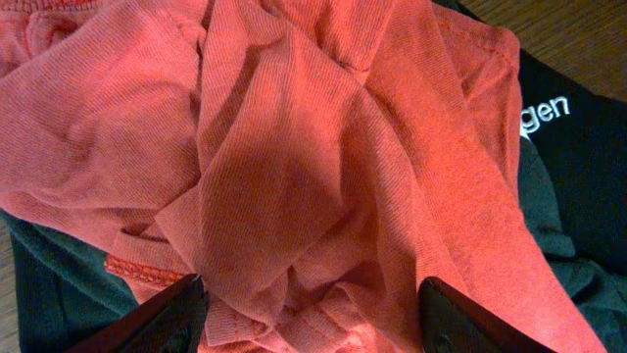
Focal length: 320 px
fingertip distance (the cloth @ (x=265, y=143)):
5cm
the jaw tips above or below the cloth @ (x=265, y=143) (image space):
below
